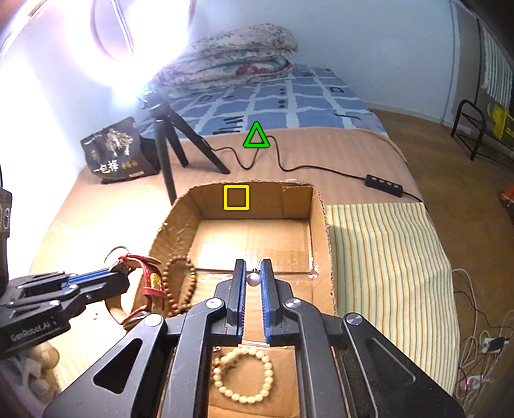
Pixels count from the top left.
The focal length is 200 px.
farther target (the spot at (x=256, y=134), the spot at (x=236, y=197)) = spot at (x=256, y=134)
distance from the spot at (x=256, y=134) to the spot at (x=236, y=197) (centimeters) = 25
